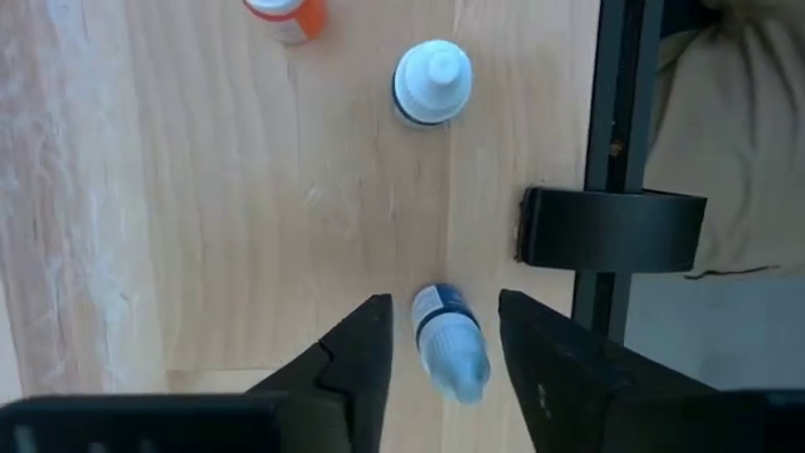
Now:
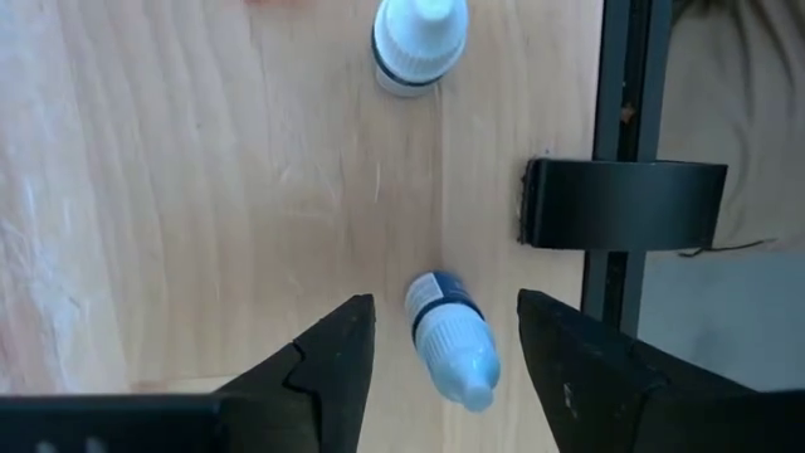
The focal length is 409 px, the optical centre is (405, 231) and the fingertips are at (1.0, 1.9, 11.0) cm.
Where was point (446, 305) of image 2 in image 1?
[446, 314]
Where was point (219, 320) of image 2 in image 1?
[246, 317]
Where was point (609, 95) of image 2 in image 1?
[600, 132]
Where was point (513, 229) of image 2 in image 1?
[511, 248]
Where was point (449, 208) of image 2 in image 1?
[454, 227]
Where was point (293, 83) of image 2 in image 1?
[322, 114]
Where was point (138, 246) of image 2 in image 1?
[181, 250]
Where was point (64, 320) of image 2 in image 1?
[115, 313]
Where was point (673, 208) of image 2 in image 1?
[655, 235]
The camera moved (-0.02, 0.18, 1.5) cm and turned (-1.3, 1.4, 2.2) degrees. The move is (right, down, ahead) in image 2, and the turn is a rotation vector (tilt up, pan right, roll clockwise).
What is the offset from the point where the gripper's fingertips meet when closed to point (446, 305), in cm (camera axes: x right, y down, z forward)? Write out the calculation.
Match in image 1: (446, 314)
Lens distortion: small
With the camera's turn undone = (446, 314) rotated by (1.3, -1.4, -2.2) degrees = (439, 303)
Parallax in x = 439 - 446 = -7 px, too small to triangulate
Depth by eye ≈ 9.5 cm
Right of the camera = (x - centre x) · depth / focal length = (446 - 405) · 9.5 / 409 = 1.0 cm
Down from the camera = (y - centre y) · depth / focal length = (305 - 231) · 9.5 / 409 = 1.7 cm
Offset = (right, down, depth) - fingertips = (1.0, 1.7, 9.5) - (1.0, 1.9, 11.0) = (0.0, -0.2, -1.5) cm
Would the fingertips close on that exact spot? yes
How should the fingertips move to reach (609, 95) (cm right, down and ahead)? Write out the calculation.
Match in image 1: (600, 132)
Lens distortion: small
With the camera's turn undone = (600, 132) rotated by (1.3, -1.4, -2.2) degrees = (585, 116)
Parallax in x = 585 - 609 = -24 px
Pixels from centre = 585 - 405 = 180 px
Depth = (focal length · move right - pixels from centre · move ahead) / parallax = (409 · (-0.02) - 180 · 1.5) / (-24) = (-8.18 - 270) / (-24) = -278.18 / (-24) = 11.6 cm
Right of the camera = (x - centre x) · depth / focal length = (609 - 405) · 11.6 / 409 = 5.8 cm
Down from the camera = (y - centre y) · depth / focal length = (95 - 231) · 11.6 / 409 = -3.9 cm
Offset = (right, down, depth) - fingertips = (5.8, -3.9, 11.6) - (1.0, 1.9, 11.0) = (4.8, -5.8, 0.6) cm
Would the fingertips close on that exact spot? no
